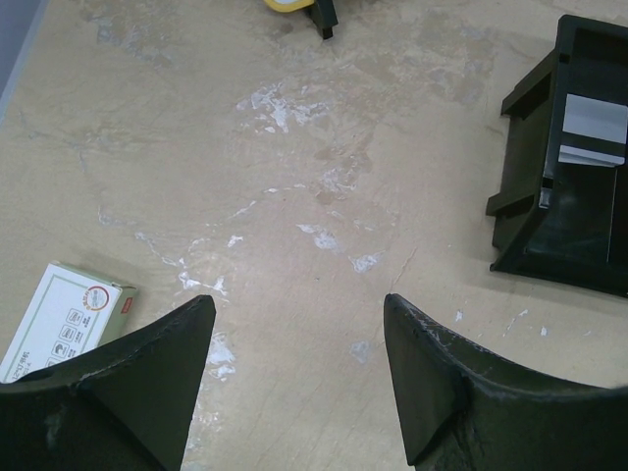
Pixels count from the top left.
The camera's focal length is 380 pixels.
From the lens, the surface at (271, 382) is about 11.7 inches away.
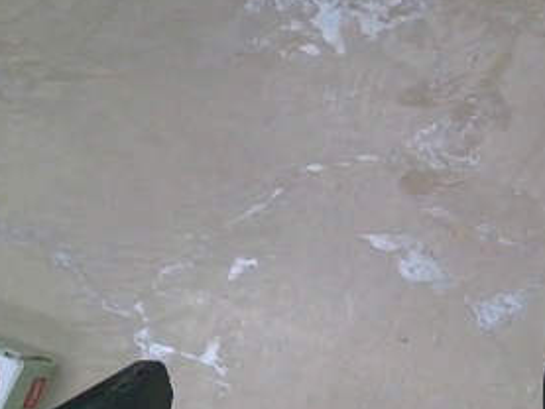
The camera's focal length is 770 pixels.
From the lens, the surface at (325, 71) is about 13.2 inches away.
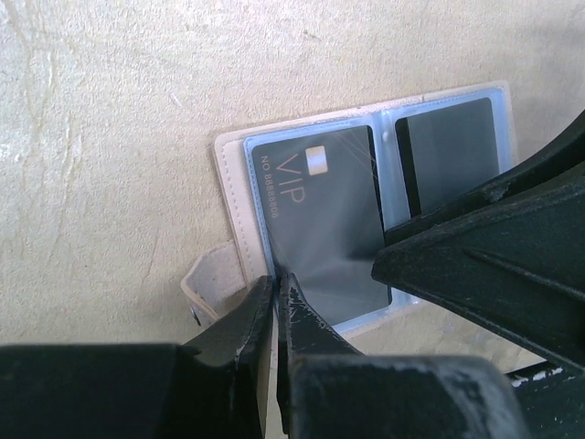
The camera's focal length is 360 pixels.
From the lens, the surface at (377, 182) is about 6.3 inches away.
